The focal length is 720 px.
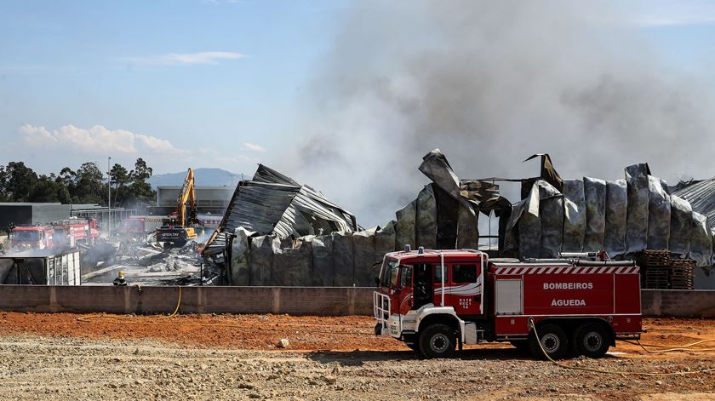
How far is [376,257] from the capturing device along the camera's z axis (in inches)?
1020

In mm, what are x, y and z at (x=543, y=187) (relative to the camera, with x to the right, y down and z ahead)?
(6735, -462, 26156)

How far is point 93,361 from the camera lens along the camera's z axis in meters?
14.6

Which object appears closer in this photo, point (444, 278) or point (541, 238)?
point (444, 278)

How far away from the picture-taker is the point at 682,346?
56.4ft

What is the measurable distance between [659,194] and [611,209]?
6.24ft

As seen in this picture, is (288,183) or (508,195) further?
(508,195)

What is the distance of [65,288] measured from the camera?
21906 mm

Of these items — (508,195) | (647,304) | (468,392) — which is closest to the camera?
(468,392)

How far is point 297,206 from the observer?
99.9 feet

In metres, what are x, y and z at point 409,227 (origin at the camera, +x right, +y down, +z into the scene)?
(1.90, 0.99, 26.20)

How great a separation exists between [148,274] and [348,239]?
13413 millimetres

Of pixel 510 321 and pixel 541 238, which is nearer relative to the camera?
pixel 510 321

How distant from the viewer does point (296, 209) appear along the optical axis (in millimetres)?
30375

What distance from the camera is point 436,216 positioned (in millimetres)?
26438

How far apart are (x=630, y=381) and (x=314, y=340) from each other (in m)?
7.61

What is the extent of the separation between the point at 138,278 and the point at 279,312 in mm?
14243

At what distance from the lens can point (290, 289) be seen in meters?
21.7

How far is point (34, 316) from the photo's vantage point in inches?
832

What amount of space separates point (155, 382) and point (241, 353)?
127 inches

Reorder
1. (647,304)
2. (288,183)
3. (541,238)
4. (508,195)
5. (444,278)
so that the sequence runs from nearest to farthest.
1. (444,278)
2. (647,304)
3. (541,238)
4. (288,183)
5. (508,195)

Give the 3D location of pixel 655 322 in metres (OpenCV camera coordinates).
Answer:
(8.49, 3.47, 20.56)

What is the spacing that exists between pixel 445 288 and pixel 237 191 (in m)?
17.9
